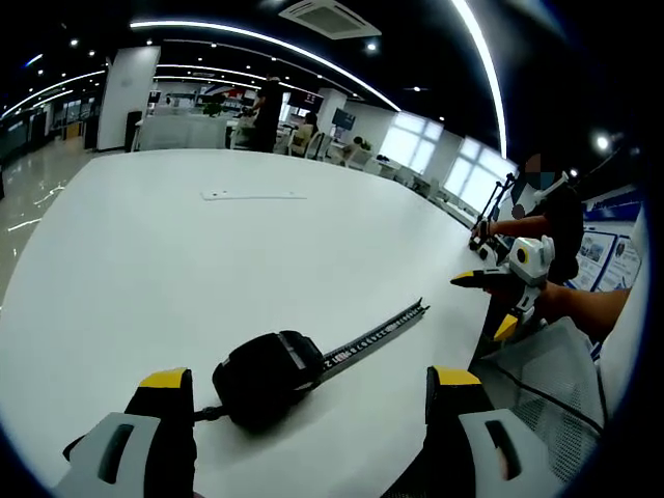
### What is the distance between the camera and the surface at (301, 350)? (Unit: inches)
5.6

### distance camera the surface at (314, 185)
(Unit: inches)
30.4

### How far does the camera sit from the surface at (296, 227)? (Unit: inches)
18.0

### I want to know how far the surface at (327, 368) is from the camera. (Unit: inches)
8.3

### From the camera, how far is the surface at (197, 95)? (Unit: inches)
162.9

